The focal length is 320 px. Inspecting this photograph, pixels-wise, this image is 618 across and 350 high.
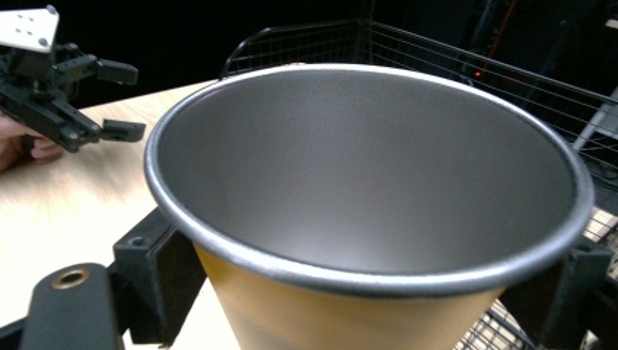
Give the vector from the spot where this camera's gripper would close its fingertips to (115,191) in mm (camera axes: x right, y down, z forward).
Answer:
(-223, 12, 238)

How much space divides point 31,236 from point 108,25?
81.4 cm

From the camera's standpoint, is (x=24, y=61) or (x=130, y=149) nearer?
(x=24, y=61)

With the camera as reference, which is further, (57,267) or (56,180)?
(56,180)

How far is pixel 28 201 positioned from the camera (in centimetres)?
32.7

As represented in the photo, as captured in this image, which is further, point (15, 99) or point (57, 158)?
point (57, 158)

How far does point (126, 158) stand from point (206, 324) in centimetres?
25.3

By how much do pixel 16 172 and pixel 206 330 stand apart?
0.304 meters

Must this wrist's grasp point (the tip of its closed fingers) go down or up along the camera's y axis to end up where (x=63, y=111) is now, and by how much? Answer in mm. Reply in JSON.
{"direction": "up", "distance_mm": 68}

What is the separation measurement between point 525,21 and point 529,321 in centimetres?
194.3

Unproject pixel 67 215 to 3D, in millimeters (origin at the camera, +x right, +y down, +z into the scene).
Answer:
(-244, 41, 319)

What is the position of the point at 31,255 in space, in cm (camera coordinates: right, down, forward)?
(-24.6, 7.2, 27.9)

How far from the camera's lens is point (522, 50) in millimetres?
1549

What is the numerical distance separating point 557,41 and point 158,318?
1791mm

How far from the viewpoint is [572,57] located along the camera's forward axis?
55.14 inches

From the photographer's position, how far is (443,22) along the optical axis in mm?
1487

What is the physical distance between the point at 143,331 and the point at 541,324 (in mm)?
87

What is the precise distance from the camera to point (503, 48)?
1.683m

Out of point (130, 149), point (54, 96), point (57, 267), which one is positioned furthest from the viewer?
point (130, 149)

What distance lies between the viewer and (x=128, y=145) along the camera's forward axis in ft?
1.374

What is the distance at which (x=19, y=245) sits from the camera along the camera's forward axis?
0.286 metres

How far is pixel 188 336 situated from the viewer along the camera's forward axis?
0.239 metres

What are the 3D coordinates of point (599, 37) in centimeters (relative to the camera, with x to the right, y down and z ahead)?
(123.7, -58.4, 134.1)

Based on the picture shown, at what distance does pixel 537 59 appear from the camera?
1456mm

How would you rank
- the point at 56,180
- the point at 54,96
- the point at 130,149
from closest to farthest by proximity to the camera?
the point at 54,96 → the point at 56,180 → the point at 130,149

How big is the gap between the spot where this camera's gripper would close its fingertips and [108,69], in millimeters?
383
